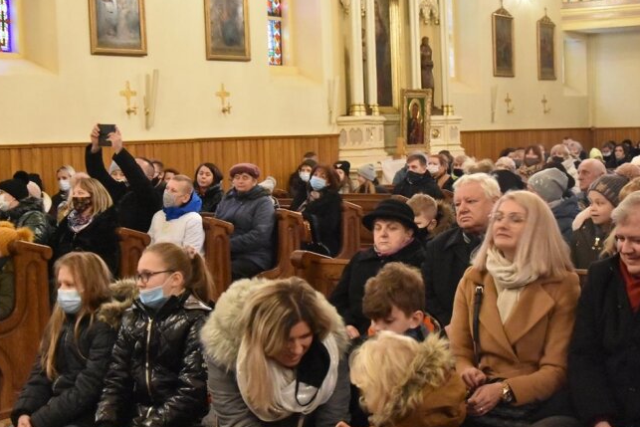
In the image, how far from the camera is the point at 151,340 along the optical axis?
432 centimetres

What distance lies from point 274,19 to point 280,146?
2446 mm

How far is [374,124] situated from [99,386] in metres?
14.0

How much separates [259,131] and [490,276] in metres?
12.1

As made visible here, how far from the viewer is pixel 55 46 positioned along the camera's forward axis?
43.7ft

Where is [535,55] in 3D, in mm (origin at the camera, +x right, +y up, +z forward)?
(5218, 3823, 23751)

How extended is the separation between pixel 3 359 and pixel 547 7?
1970 centimetres

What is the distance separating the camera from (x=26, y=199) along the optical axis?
27.4 ft

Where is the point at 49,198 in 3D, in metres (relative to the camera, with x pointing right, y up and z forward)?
(-3.16, 0.17, 11.53)

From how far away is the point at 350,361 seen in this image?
12.3ft

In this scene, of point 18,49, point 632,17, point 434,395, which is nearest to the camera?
point 434,395

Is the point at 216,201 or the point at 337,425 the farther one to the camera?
the point at 216,201

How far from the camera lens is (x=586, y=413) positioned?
3.93 meters

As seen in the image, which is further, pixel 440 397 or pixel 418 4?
pixel 418 4

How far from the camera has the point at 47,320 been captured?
705 cm

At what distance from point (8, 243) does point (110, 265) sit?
2.87ft

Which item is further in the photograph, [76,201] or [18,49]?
[18,49]

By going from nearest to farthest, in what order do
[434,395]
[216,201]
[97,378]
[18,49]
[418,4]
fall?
[434,395]
[97,378]
[216,201]
[18,49]
[418,4]

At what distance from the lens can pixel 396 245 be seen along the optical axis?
5133mm

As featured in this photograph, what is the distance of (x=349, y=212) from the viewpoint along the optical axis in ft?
31.4

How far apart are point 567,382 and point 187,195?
4322mm

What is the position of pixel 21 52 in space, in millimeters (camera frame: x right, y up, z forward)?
(-4093, 2211, 13535)

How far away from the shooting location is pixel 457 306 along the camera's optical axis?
175 inches
